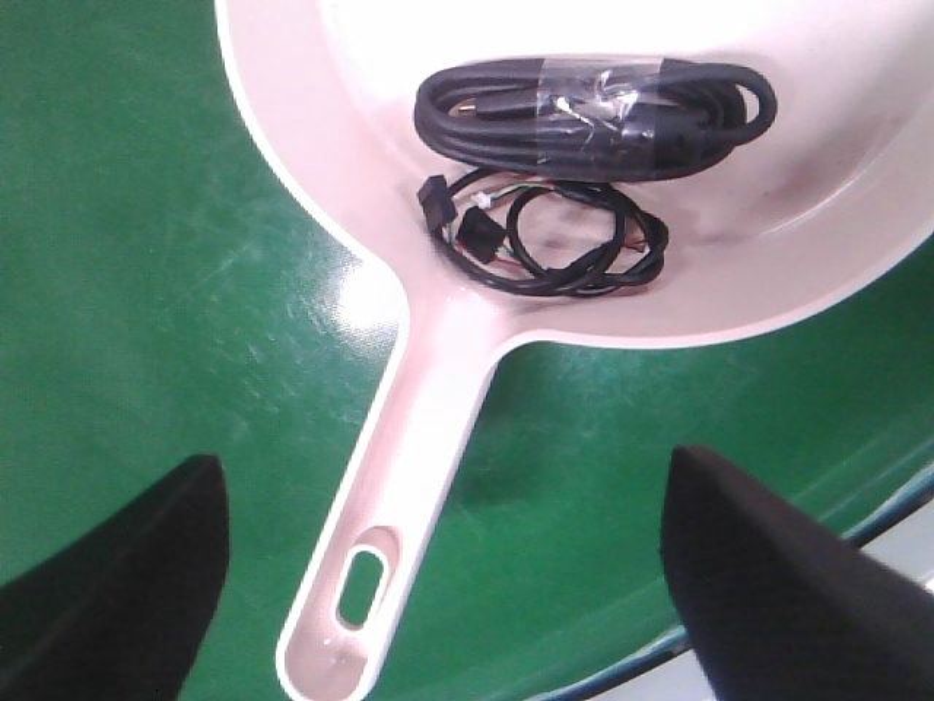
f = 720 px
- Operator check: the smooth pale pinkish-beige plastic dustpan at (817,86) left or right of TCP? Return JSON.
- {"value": "right"}
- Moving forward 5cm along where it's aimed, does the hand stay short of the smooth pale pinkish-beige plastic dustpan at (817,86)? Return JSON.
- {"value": true}
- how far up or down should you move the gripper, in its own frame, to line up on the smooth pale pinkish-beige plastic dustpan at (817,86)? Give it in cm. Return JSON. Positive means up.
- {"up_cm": 5.7}
